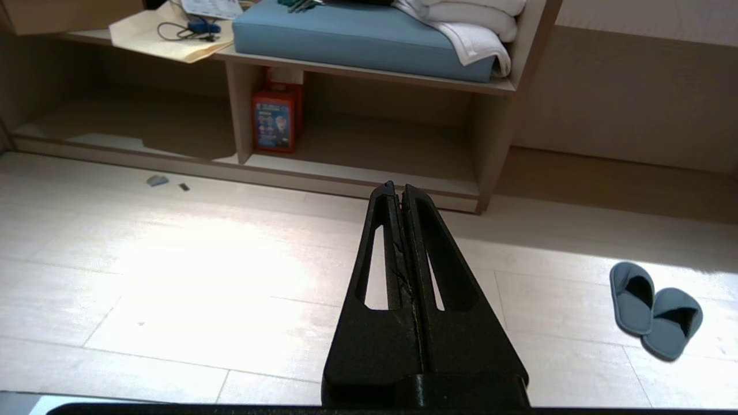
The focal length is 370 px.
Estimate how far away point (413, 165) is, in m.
1.307
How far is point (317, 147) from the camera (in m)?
1.338
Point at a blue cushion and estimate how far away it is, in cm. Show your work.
Location: (360, 35)
Edge pixels: (235, 20), (452, 46)
Apparent size = √((452 - 235)² + (46 - 20)²) = 219 px
Physical size ≈ 57.8 cm
Depth = focal length · physical size / apparent size = 370 · 57.8 / 219 = 97.7 cm
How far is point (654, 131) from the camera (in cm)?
154.2
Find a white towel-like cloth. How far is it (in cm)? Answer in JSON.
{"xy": [475, 41], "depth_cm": 96.7}
